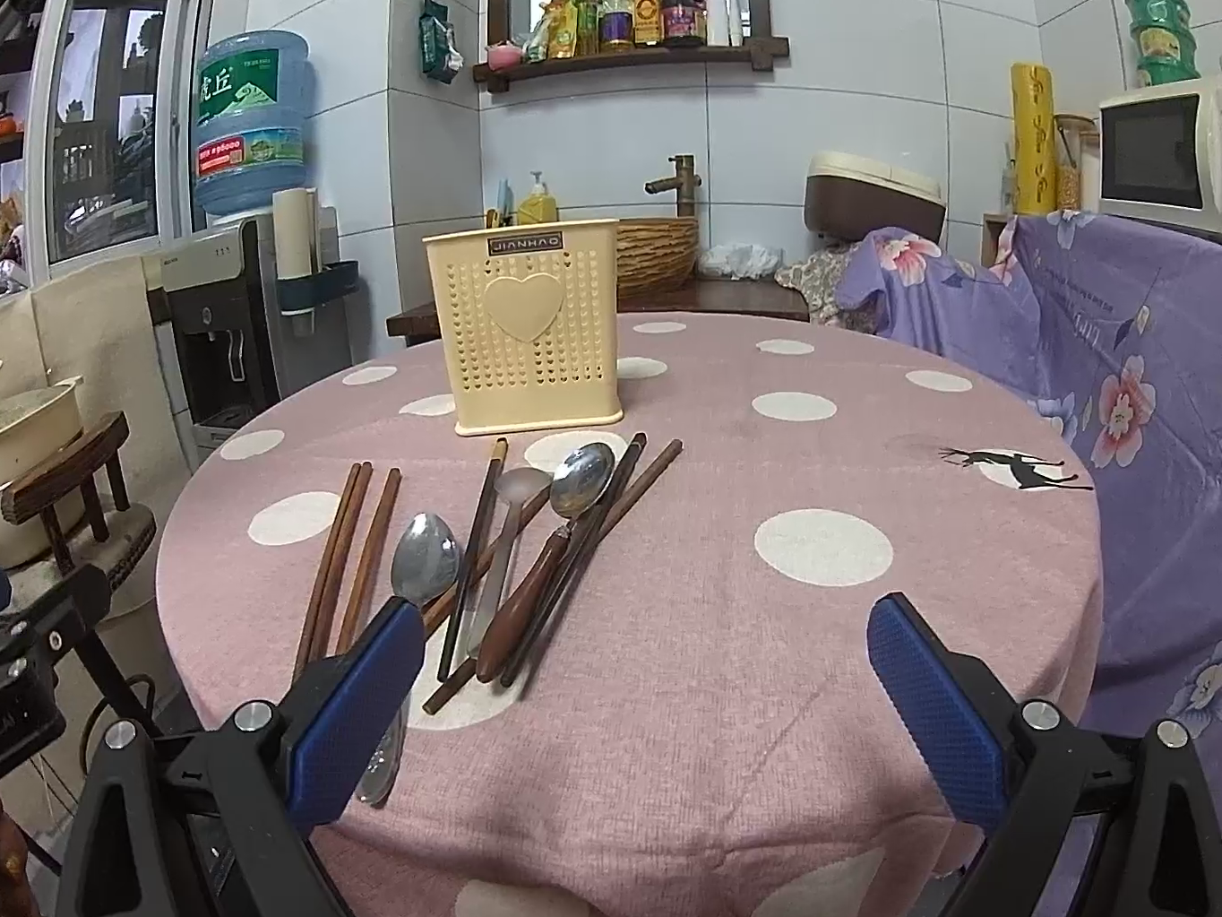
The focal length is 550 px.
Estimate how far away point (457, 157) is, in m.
1.160
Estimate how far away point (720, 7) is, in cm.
94.8
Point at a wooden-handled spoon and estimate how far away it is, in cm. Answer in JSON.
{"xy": [544, 573], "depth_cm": 23.6}
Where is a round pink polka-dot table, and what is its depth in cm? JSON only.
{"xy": [822, 653], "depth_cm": 19.6}
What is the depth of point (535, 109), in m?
1.194
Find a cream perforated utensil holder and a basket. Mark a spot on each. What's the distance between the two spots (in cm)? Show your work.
Cream perforated utensil holder: at (535, 335), depth ~ 39.2 cm
Basket: at (657, 250), depth ~ 93.9 cm
Gap across the image ~ 28.1 cm
Depth gap = 93.9 - 39.2 = 54.7 cm
Total distance = sqrt(gap across the image**2 + depth gap**2) = sqrt(28.1**2 + 54.7**2) = 61.5 cm
